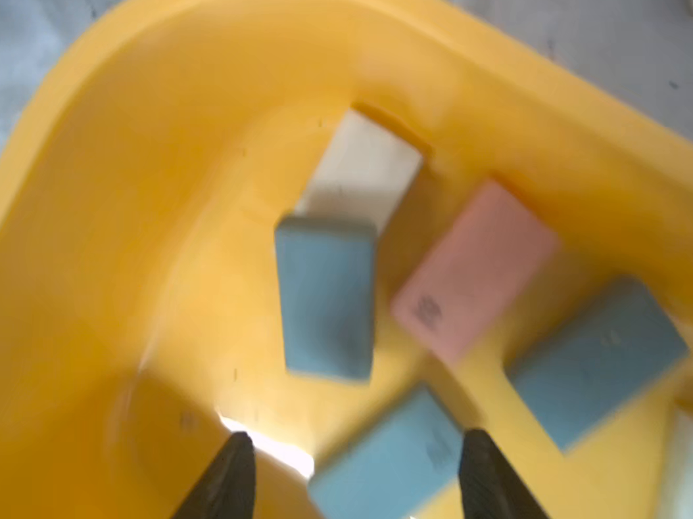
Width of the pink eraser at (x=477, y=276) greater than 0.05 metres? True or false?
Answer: false
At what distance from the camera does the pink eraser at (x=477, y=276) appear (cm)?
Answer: 11.8
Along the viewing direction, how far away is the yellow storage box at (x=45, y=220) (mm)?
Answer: 79
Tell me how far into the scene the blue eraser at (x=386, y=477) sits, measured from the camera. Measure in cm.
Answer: 12.2
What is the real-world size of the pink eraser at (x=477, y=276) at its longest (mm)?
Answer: 44
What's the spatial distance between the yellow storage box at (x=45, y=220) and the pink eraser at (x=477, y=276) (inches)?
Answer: 3.8
